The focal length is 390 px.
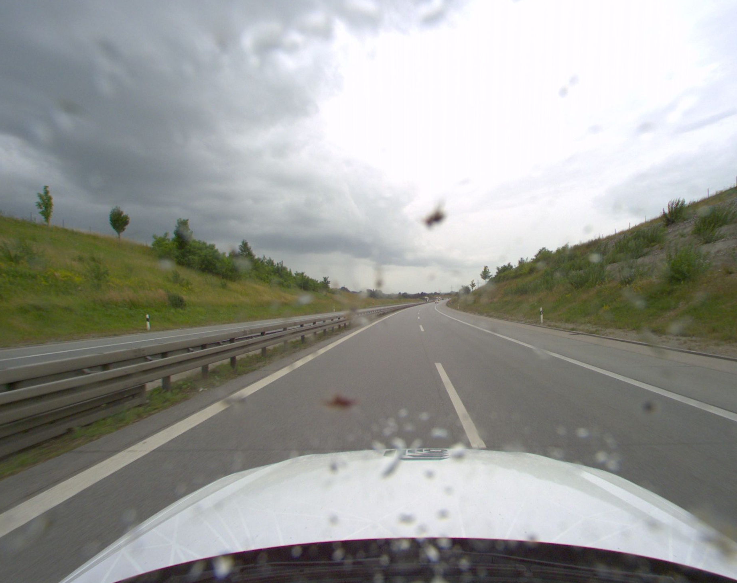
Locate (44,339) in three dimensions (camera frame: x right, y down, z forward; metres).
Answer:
(-16.13, 2.45, 21.56)

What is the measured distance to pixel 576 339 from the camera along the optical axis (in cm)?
1534

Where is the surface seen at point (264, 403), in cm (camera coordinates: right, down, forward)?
(-156, 171, 617)

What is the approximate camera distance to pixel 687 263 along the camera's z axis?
18.4m

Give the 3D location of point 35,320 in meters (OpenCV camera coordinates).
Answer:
(-18.31, 1.65, 23.89)

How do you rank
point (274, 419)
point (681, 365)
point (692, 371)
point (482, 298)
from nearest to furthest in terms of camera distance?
point (274, 419) → point (692, 371) → point (681, 365) → point (482, 298)

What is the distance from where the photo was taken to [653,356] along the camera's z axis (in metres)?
10.0

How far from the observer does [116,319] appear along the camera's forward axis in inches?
1144

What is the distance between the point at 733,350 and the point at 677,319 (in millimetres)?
5360

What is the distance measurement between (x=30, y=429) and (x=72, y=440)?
0.42 meters

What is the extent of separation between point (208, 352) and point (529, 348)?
9.64 m

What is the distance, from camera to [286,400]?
639 centimetres

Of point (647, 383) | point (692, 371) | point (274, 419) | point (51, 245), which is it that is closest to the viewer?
point (274, 419)

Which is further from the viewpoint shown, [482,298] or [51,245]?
[482,298]

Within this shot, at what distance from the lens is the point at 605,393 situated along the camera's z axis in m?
6.02

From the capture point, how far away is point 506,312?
131 feet

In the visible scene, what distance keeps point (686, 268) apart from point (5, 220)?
58457mm

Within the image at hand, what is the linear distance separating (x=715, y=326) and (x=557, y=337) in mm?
5558

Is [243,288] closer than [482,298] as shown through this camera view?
Yes

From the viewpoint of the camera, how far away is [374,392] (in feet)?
21.9

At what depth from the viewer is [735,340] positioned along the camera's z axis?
10487mm

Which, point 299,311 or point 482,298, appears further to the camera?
point 482,298

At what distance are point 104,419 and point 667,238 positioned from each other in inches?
1687
